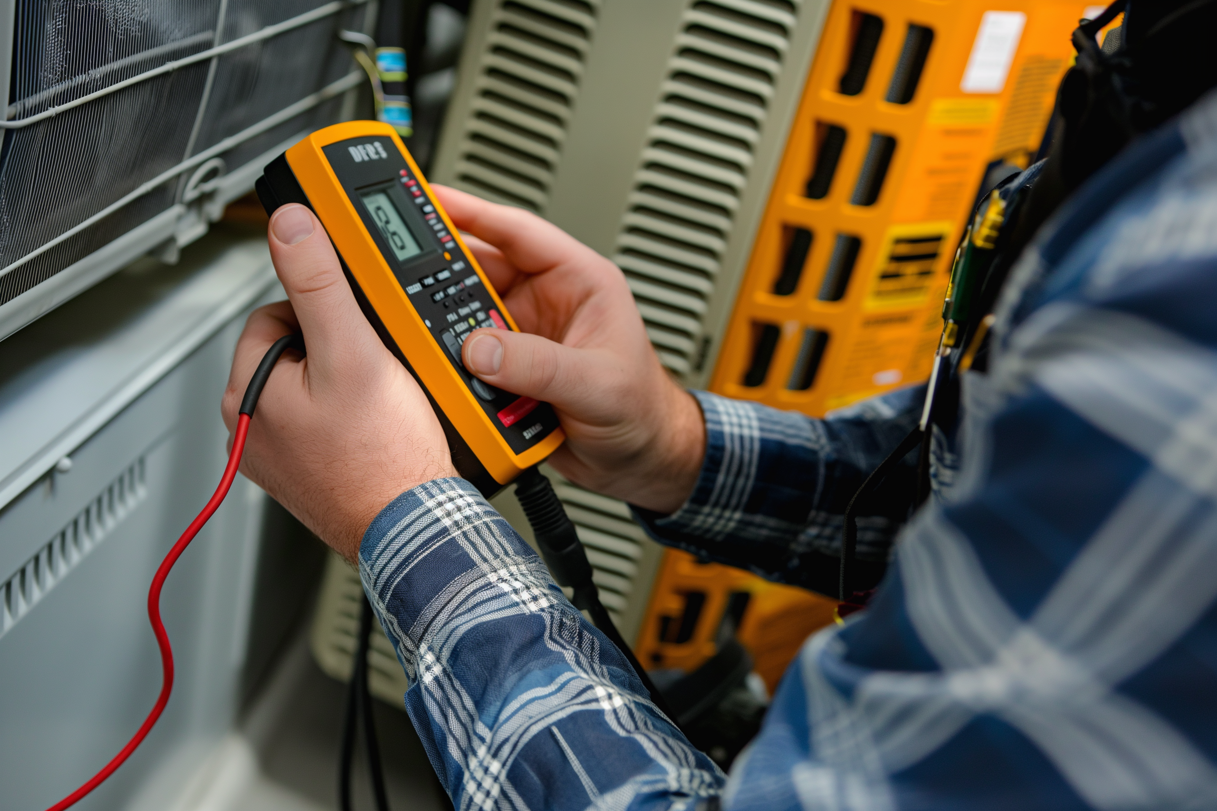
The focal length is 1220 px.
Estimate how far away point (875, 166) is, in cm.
66.6
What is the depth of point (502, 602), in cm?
42.7
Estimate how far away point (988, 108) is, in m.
0.671
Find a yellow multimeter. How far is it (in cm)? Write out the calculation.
Position in the image: (416, 289)
Endpoints: (321, 133), (522, 468)
Apparent size = sqrt((522 - 321)^2 + (468 - 133)^2) = 391 px
Physical size ≈ 16.5 cm
Depth = focal length * physical size / apparent size = 1220 * 16.5 / 391 = 51.5 cm
